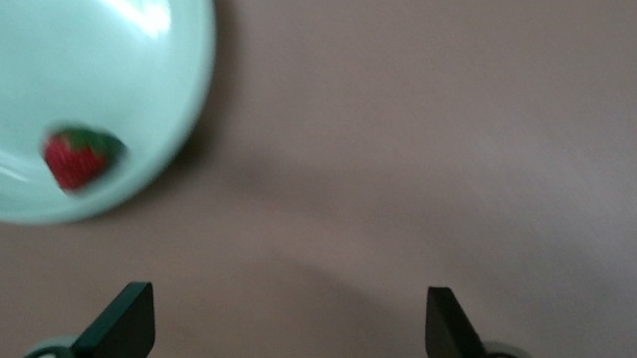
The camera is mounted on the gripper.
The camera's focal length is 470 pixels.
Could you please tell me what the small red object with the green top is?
It is a strawberry.
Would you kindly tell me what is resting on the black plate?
The plate is pale turquoise, not black; it holds a strawberry.
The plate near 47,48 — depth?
Estimated at 25.5 centimeters.
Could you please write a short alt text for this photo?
A strawberry rests on a pale turquoise plate on a brownish surface, with dark gripper fingers at the bottom edge.
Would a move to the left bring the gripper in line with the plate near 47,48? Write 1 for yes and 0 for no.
1
